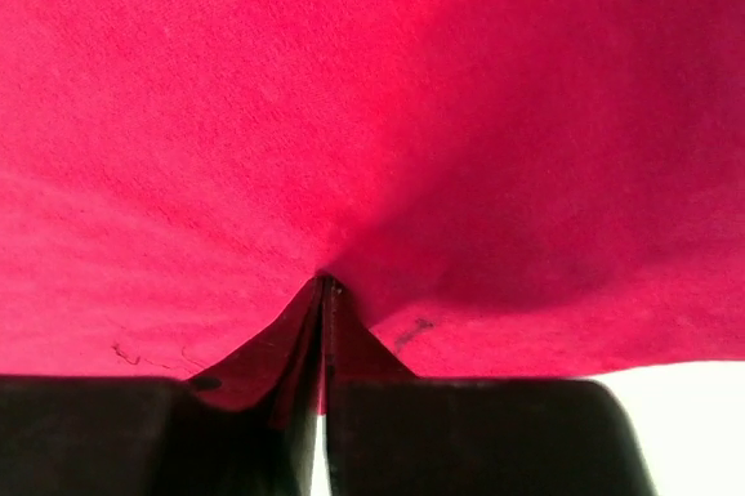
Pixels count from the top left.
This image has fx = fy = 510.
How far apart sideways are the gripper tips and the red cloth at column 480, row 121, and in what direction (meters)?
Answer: Should be 0.034 m to the right.
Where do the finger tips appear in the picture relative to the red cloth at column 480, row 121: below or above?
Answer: In the picture, the finger tips are below the red cloth at column 480, row 121.
